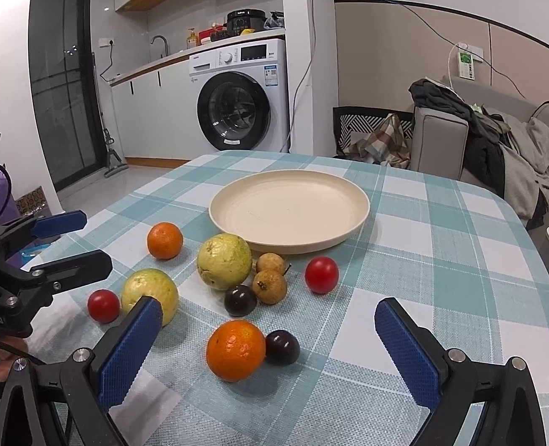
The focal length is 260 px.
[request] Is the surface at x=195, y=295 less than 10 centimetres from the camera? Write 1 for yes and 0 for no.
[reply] 0
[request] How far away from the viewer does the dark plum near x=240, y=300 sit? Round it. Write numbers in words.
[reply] Nineteen centimetres
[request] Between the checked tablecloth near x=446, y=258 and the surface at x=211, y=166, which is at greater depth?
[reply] The surface at x=211, y=166
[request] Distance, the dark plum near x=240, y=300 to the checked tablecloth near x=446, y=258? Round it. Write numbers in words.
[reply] Twenty-two centimetres
